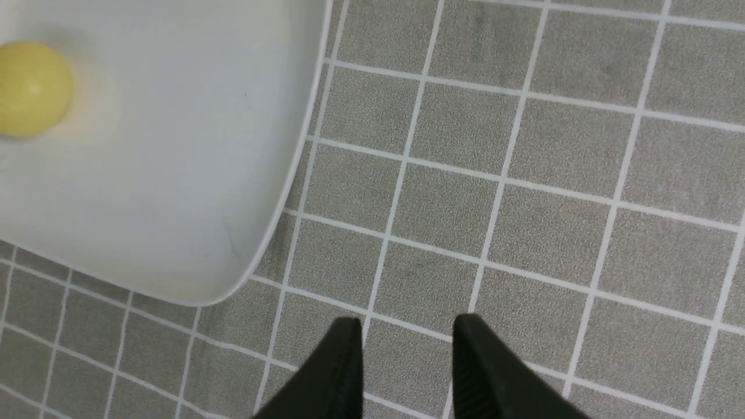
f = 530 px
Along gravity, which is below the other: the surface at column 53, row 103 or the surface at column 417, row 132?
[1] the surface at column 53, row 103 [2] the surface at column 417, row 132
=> 2
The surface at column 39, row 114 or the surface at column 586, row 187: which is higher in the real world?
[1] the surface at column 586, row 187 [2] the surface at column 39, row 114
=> 2
